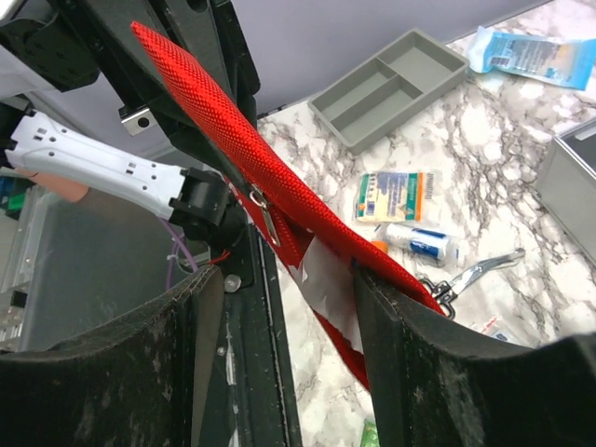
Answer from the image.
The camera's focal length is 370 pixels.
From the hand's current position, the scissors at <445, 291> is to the right.
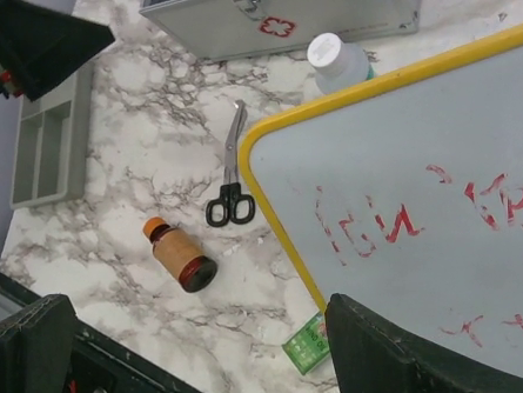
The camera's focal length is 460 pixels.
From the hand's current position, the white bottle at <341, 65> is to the right.
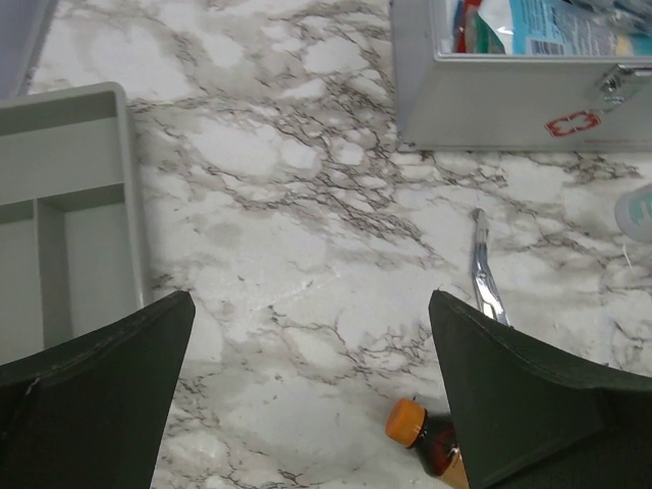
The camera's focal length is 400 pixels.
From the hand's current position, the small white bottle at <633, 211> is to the right.
